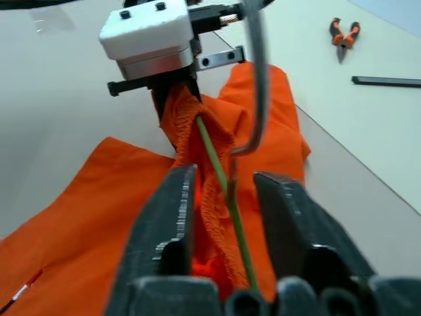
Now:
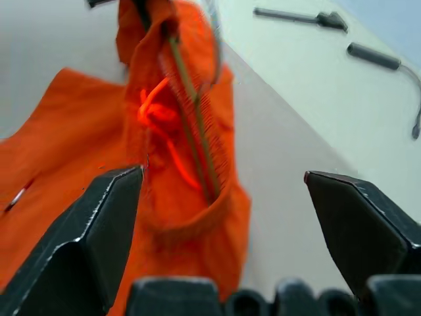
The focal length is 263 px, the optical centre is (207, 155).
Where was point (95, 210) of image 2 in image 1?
on the gripper
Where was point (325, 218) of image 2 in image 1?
on the gripper
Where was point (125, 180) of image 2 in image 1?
on the gripper
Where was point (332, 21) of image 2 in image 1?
out of view
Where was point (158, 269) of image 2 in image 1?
out of view
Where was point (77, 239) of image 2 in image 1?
on the gripper
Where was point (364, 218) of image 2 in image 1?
on the gripper
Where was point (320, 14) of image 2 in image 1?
out of view
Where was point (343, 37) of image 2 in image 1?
out of view
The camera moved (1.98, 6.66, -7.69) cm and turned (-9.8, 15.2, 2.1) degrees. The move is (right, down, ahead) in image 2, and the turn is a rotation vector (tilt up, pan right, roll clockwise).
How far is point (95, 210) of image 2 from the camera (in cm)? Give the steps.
Same point in image 1: it moves with the camera, so can't triangulate
Estimated depth ≈ 6.3 cm
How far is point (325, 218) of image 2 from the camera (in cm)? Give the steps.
Same point in image 1: it moves with the camera, so can't triangulate
Estimated depth ≈ 8.9 cm
